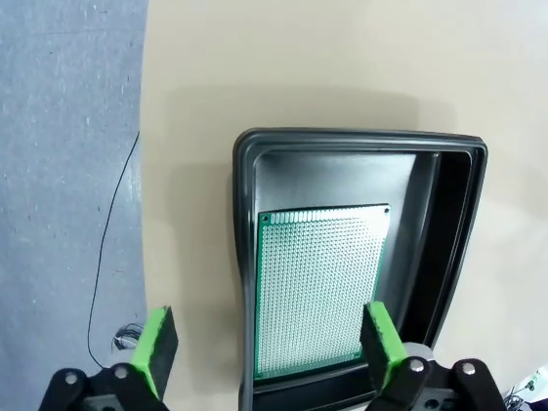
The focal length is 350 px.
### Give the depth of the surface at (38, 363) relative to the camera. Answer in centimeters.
~110 centimeters.

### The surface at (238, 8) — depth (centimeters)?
~14 centimeters.

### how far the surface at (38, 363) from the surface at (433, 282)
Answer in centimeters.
~150 centimeters.

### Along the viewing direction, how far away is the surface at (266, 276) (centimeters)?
~19 centimeters.

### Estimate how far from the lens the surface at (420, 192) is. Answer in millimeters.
~204 millimeters.

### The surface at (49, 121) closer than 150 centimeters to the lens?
Yes.

